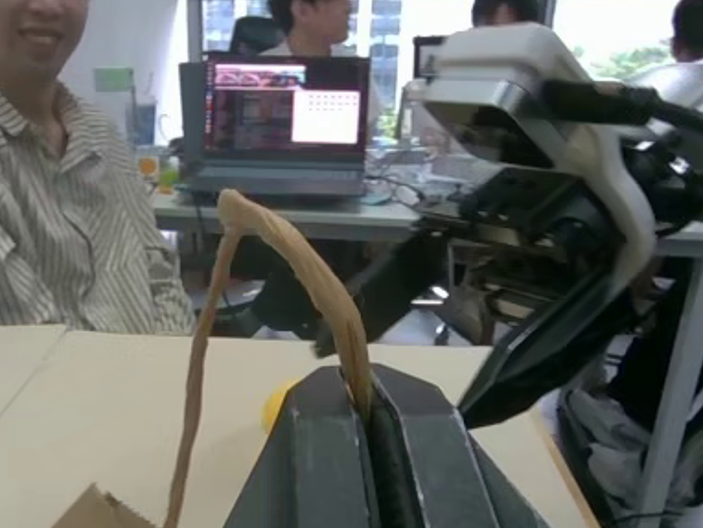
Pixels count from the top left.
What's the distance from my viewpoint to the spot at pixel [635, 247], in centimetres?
26.0 centimeters
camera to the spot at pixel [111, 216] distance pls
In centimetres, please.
103.1 centimeters
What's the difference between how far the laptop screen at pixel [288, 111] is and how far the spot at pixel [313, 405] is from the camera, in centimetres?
130.4 centimeters
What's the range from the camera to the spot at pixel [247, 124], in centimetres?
139.3 centimeters
